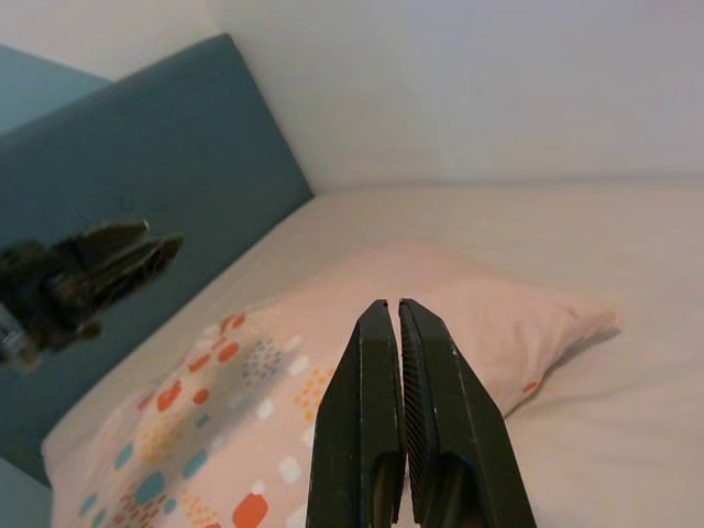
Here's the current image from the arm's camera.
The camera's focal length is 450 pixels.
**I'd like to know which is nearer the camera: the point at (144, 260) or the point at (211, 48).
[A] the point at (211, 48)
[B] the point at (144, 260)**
B

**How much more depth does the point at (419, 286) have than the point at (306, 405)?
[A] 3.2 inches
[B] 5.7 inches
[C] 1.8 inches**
A

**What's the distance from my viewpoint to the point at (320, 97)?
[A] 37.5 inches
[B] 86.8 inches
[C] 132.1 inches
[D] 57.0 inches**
A

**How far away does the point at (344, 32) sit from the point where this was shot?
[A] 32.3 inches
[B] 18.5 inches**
A

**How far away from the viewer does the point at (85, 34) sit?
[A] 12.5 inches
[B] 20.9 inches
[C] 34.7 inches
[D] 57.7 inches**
C

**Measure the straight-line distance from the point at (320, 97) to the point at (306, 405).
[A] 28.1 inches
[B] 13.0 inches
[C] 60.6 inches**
A

